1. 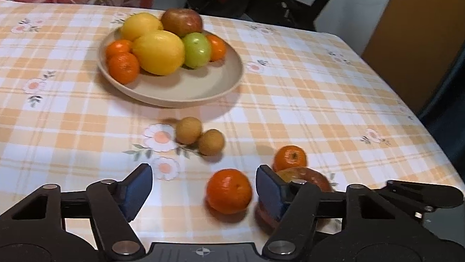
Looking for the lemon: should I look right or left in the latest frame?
Left
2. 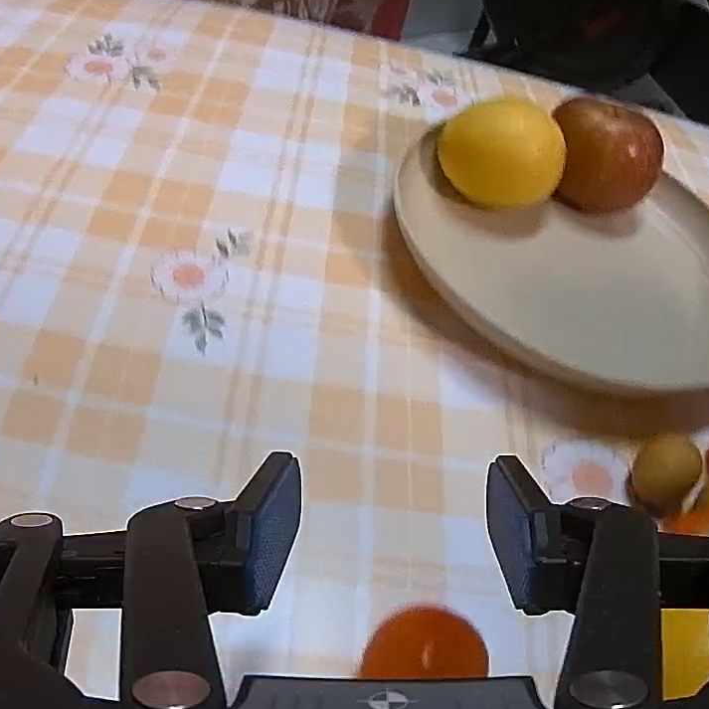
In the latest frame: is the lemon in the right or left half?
Right
